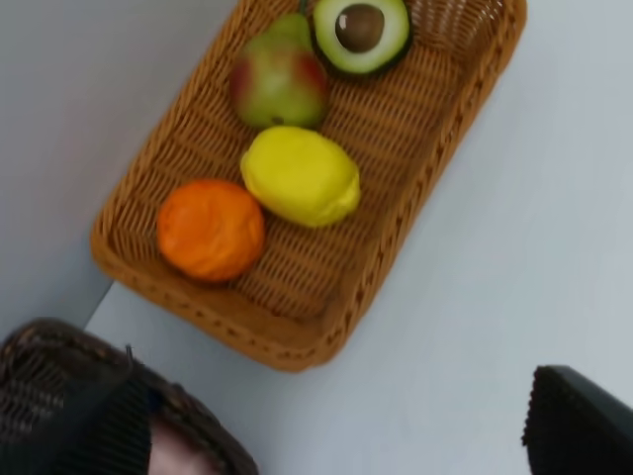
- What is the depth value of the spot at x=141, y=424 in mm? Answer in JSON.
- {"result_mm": 119}
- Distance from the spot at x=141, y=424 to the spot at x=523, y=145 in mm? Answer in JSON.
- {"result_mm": 352}
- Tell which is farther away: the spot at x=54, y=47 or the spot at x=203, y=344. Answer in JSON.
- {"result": "spot at x=203, y=344"}
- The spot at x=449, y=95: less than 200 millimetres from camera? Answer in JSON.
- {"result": false}
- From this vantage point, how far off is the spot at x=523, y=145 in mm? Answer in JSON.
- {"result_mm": 409}
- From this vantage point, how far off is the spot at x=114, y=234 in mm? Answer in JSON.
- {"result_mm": 395}
